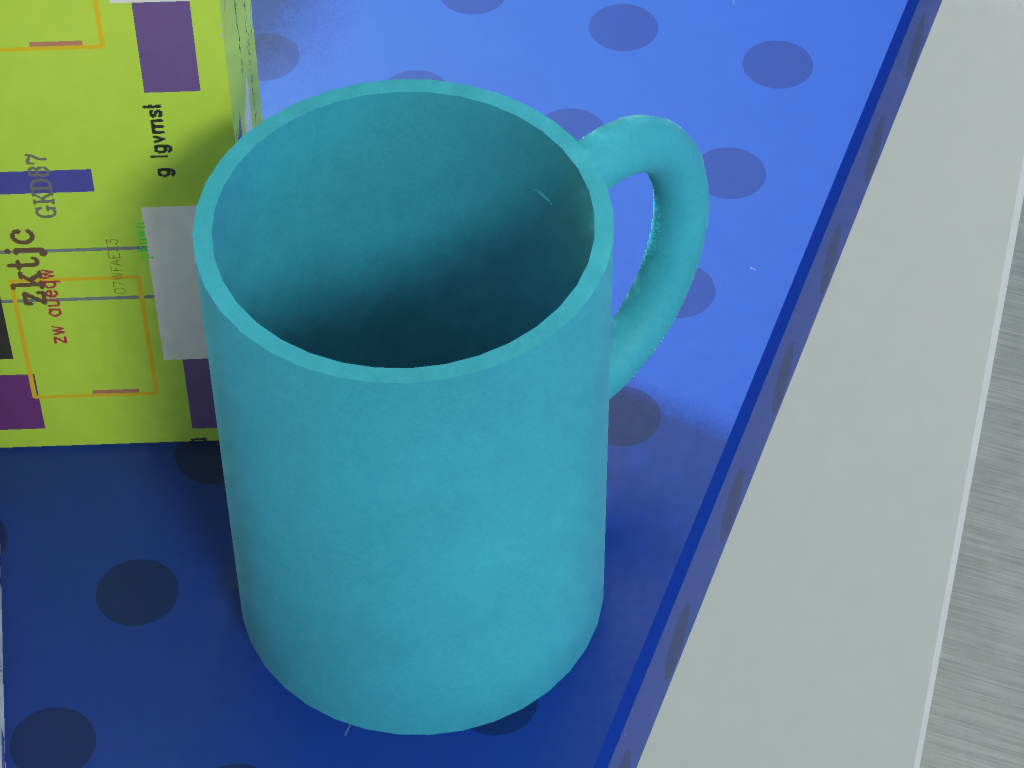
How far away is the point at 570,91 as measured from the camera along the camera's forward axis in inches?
23.91

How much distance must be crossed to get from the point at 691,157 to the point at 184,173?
3.44 inches

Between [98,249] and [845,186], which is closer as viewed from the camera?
[98,249]

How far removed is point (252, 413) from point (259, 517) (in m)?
0.028

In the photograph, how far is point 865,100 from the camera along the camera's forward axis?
60.5 cm

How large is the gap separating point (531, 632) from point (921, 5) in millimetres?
211

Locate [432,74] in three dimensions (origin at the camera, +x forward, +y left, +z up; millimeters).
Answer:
(611, 17, 66)

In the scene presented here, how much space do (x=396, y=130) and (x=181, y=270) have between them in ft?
0.179

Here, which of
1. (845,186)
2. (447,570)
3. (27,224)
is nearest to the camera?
(447,570)

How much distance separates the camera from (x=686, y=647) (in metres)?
1.128

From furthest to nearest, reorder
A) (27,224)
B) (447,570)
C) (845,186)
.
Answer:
(845,186) → (27,224) → (447,570)

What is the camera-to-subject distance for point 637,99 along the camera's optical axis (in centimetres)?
60.6

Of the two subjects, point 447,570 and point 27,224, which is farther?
point 27,224

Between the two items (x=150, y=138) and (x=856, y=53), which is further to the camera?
(x=856, y=53)

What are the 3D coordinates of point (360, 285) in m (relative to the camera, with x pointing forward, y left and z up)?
(0.504, 0.027, 0.017)

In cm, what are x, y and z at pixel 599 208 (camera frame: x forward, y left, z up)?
(45.3, -1.4, 2.8)

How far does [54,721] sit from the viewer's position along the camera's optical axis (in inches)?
19.82

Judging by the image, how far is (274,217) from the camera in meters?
0.479

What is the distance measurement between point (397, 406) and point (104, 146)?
0.084 m

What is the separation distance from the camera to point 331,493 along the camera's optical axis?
0.453 meters

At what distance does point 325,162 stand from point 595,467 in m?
0.068

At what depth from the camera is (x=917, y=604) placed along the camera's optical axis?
1.056m

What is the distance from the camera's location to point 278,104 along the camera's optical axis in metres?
0.605
